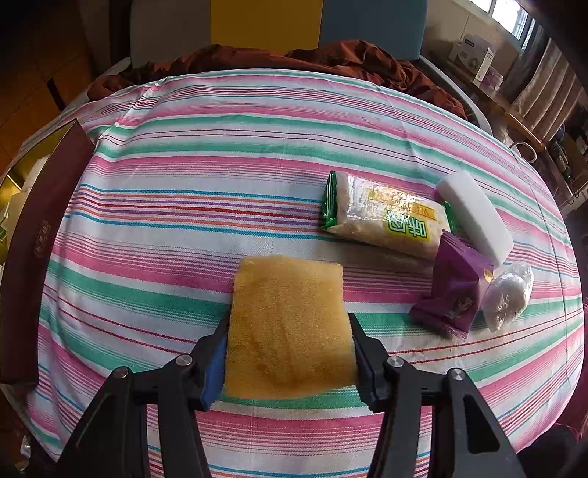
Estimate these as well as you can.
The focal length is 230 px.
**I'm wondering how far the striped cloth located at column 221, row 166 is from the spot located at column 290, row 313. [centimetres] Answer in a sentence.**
The Euclidean distance from the spot located at column 290, row 313 to the striped cloth located at column 221, row 166 measures 13cm.

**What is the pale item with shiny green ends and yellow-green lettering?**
A wrapped snack packet

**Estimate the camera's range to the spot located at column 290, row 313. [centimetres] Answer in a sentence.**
Looking through the camera, the spot located at column 290, row 313 is about 10cm away.

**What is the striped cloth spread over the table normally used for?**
It is normally used to cover and protect a table.

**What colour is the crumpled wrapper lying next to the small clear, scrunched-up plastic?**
The crumpled wrapper is purple.

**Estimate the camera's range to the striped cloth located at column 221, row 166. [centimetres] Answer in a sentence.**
The z-distance from the camera to the striped cloth located at column 221, row 166 is 17cm.

